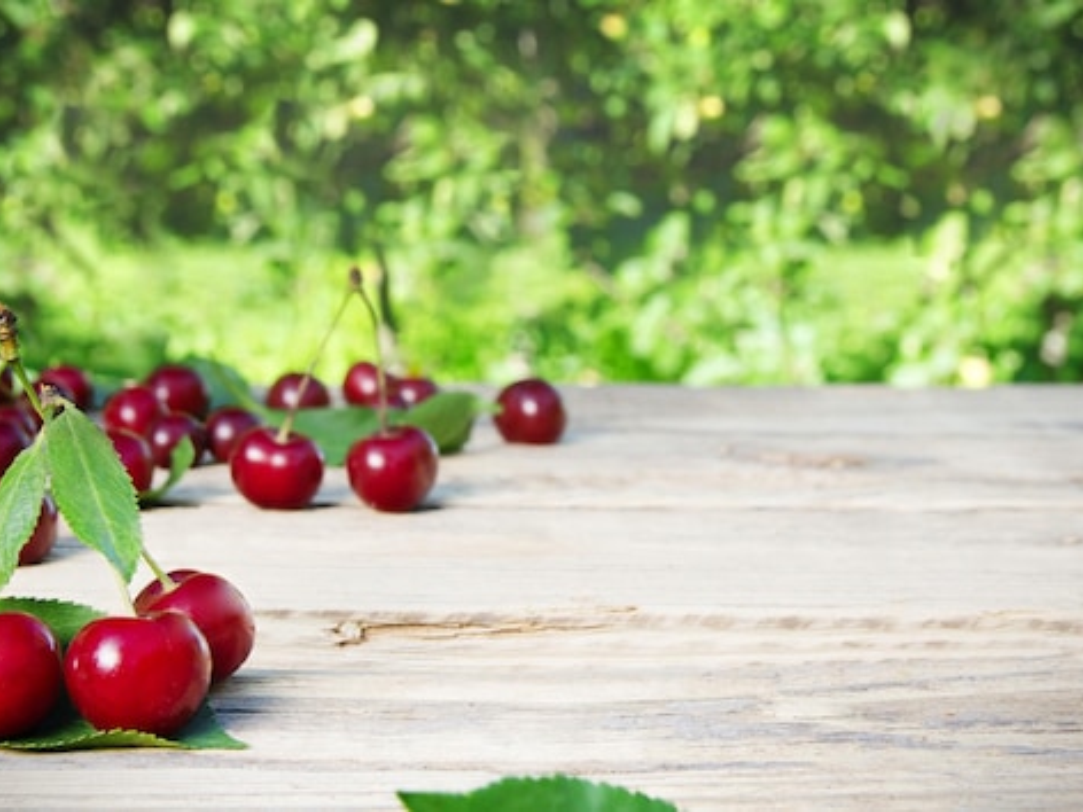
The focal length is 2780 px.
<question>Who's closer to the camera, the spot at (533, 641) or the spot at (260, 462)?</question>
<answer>The spot at (533, 641).</answer>
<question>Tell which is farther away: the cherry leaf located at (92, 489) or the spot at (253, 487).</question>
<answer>The spot at (253, 487).</answer>
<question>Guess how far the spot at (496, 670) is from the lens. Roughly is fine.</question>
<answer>479 millimetres.</answer>
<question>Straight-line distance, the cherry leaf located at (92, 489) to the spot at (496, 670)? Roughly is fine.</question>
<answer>81 millimetres.</answer>
